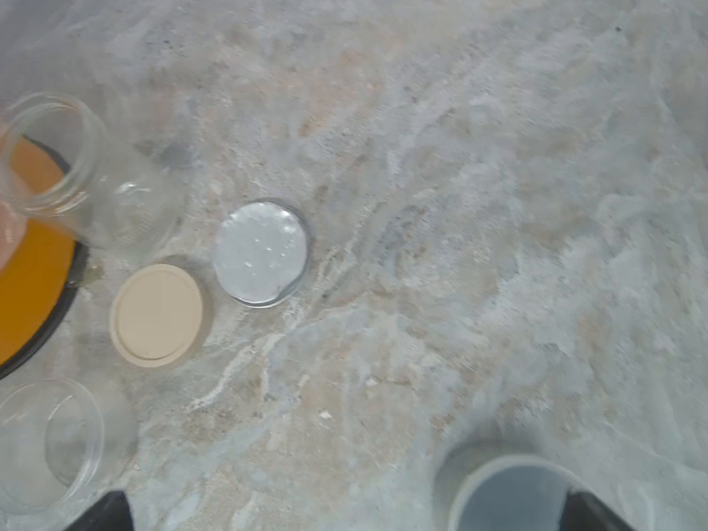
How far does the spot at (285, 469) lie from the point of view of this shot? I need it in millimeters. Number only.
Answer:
344
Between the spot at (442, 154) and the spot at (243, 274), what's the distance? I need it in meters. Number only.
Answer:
0.199
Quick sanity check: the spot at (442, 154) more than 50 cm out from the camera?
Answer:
No
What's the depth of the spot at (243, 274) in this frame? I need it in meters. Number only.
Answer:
0.377
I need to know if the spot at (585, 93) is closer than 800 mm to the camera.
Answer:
Yes
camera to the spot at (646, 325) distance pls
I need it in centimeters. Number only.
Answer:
34.5
